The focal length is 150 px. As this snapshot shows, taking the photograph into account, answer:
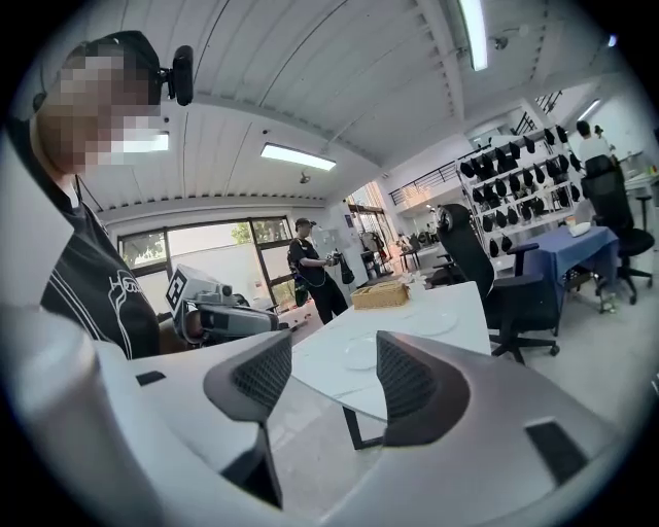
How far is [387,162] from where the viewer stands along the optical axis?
3.164 metres

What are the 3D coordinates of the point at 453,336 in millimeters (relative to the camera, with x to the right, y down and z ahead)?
(340, 218, 345)

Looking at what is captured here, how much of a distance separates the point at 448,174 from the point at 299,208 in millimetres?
4620

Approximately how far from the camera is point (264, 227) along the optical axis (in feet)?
11.286

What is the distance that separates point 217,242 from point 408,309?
3415 mm

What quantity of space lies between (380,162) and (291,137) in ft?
7.376

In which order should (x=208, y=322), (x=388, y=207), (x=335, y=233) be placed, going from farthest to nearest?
1. (x=388, y=207)
2. (x=335, y=233)
3. (x=208, y=322)

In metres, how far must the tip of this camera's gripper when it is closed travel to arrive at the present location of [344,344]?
0.520

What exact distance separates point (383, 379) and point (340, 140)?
299.4 centimetres

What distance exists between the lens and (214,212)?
2.557 metres

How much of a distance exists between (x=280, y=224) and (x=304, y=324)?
2426 mm

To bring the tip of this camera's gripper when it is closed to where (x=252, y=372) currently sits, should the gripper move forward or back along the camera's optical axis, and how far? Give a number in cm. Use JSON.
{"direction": "back", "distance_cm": 4.0}

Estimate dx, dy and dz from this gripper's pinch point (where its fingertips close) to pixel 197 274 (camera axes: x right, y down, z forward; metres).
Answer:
(-0.209, -0.027, 0.096)

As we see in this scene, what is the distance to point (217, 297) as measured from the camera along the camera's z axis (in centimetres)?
20.9

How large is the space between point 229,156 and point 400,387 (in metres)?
2.752

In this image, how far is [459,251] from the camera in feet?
2.578

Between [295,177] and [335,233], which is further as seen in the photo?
[335,233]

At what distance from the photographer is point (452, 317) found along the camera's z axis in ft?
1.406

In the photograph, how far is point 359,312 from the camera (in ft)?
2.699

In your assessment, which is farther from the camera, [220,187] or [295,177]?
[295,177]

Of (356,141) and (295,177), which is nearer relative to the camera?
(356,141)

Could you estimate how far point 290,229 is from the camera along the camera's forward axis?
377.4cm

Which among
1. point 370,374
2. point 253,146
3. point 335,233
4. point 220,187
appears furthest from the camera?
point 335,233

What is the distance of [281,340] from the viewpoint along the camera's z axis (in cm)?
9.9

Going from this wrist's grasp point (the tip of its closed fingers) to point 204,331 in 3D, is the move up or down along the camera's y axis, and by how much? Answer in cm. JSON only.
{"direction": "down", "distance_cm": 5.0}

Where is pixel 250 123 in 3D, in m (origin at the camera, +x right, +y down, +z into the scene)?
(-0.980, -1.627, 1.386)

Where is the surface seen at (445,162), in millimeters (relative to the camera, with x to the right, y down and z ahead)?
(3430, -2928, 3666)
